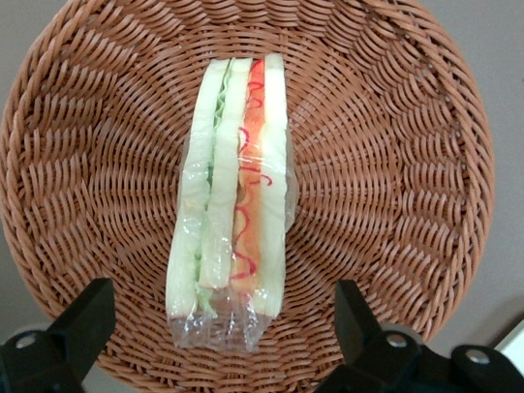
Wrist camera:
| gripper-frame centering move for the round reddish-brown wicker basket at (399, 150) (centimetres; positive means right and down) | (11.0, -4.7) |
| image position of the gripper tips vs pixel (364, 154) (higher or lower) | lower |
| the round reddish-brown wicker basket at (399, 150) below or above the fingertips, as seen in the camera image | above |
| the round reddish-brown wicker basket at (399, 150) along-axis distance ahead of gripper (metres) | 0.099 |
